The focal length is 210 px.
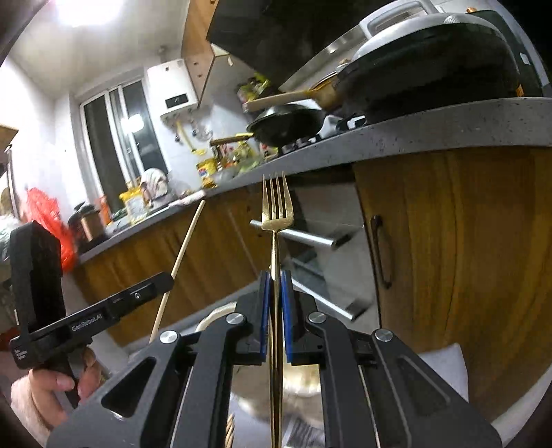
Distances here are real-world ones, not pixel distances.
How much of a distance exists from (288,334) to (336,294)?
0.537 metres

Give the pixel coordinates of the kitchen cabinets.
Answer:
(449,241)

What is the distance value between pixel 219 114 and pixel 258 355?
176.0 centimetres

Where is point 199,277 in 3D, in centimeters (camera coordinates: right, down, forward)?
(-47.1, 32.8, 127.0)

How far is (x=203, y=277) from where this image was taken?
1.282 m

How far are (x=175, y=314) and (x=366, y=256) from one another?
129.5 centimetres

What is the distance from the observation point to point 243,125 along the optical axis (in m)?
1.581

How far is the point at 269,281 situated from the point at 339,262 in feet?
1.334

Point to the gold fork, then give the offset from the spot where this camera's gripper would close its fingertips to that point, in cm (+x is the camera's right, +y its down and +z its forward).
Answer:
(276, 221), offset (0.1, -4.0, 2.9)

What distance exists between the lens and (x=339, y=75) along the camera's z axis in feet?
0.638

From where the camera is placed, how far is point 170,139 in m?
1.572

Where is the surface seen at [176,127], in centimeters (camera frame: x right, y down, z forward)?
(-83.8, -84.9, 155.7)

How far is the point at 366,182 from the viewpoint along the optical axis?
1.019 ft

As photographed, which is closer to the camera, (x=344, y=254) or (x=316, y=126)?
(x=344, y=254)

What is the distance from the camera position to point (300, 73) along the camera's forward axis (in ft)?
2.974

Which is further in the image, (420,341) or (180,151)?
(180,151)

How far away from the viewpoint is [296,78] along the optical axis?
3.130 feet

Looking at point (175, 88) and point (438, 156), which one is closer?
point (438, 156)

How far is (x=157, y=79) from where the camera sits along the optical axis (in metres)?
1.284
